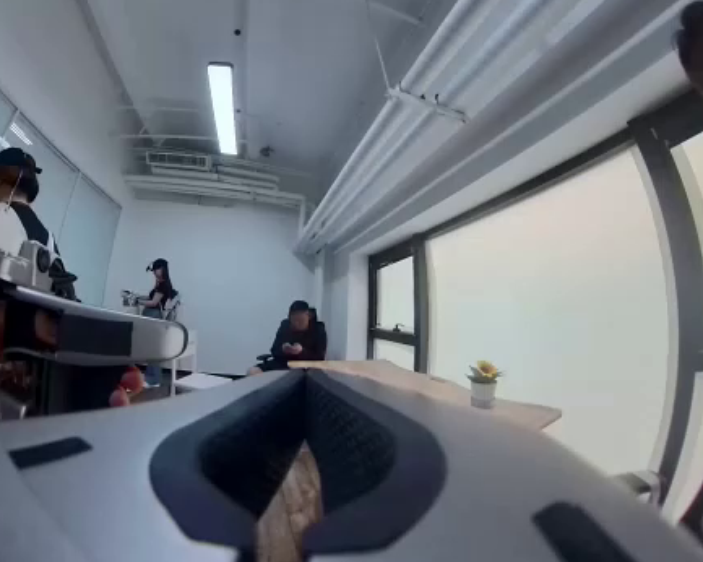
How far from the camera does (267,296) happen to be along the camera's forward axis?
3.49 m

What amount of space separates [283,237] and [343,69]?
99.21 inches

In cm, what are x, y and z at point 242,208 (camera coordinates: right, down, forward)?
(-171.4, -113.5, 351.6)

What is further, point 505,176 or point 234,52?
point 234,52

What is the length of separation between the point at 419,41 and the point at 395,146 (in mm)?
1036

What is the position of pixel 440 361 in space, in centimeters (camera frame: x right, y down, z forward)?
(71.0, 63.8, 192.8)

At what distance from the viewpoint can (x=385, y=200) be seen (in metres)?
2.08

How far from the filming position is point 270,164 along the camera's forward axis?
326.5 centimetres

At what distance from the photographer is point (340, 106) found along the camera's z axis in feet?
7.71

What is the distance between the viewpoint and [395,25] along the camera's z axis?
1.41m

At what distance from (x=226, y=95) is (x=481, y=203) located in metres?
2.21

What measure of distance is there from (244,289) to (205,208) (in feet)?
4.78

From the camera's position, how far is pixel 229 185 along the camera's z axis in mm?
3064

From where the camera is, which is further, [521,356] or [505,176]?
[521,356]

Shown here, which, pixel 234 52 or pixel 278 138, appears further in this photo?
pixel 278 138

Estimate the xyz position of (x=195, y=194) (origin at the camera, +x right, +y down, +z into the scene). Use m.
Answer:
(-2.341, -1.288, 3.078)

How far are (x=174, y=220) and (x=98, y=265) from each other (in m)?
1.32

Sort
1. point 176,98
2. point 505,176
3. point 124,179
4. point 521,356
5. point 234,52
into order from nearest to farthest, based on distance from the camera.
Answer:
point 505,176 → point 521,356 → point 234,52 → point 176,98 → point 124,179

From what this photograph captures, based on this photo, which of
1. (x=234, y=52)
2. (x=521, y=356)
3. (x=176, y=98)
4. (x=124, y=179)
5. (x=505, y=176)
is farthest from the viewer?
(x=124, y=179)

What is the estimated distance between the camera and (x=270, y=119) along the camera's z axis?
245.7 centimetres

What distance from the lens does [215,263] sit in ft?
10.67

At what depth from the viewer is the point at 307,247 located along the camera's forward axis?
136.38 inches

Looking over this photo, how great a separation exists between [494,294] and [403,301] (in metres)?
1.05
